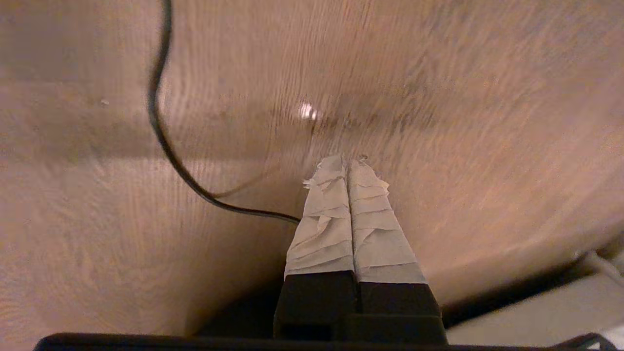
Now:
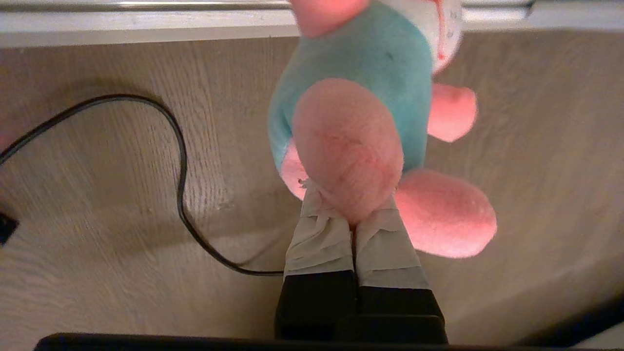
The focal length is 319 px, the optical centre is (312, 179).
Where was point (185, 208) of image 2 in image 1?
[158, 108]
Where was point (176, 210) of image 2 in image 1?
[143, 109]
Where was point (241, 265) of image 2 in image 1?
[217, 196]
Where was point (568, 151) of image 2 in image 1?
[572, 134]
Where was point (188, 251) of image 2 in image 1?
[153, 168]
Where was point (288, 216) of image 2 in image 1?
[288, 144]
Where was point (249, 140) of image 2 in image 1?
[265, 29]
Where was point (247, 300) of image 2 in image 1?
[217, 237]
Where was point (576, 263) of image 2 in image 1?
[526, 241]
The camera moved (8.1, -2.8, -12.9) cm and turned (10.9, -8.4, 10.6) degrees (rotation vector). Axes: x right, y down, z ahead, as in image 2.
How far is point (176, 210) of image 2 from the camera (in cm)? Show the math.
Same point in image 1: (143, 109)
Lens distortion: small
With the camera's turn undone = (143, 109) rotated by (-10.9, 8.4, -10.6) degrees = (197, 198)
Parallax in x = 197 - 176 = 21 px
Pixels from centre = 197 - 312 = -115 px
Depth = (focal length * move right - pixels from centre * move ahead) / parallax = (319 * 8.1 - (-115) * (-12.9)) / 21 = (2583.9 - 1483.5) / 21 = 1100.4 / 21 = 52.4 cm
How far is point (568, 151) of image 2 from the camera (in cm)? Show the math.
Same point in image 1: (572, 134)
Lens distortion: small
With the camera's turn undone = (572, 134) rotated by (-10.9, 8.4, -10.6) degrees = (643, 136)
Parallax in x = 643 - 568 = 75 px
Pixels from centre = 643 - 312 = 331 px
Depth = (focal length * move right - pixels from centre * move ahead) / parallax = (319 * 8.1 - 331 * (-12.9)) / 75 = (2583.9 - (-4269.9)) / 75 = 6853.8 / 75 = 91.4 cm
